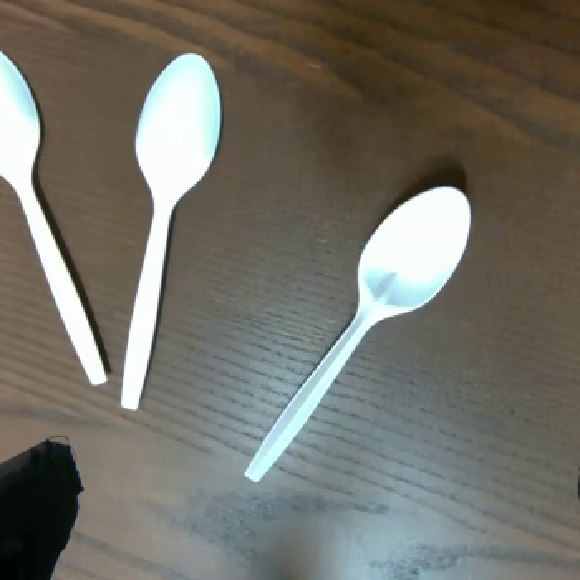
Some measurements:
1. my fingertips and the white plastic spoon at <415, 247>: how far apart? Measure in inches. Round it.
6 in
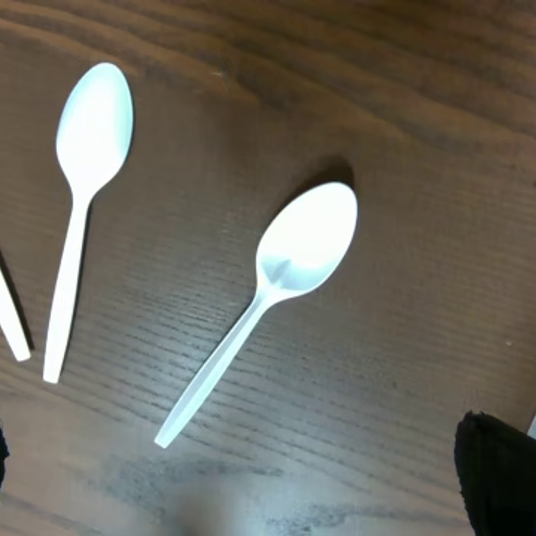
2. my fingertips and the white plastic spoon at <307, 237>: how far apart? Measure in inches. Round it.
6 in
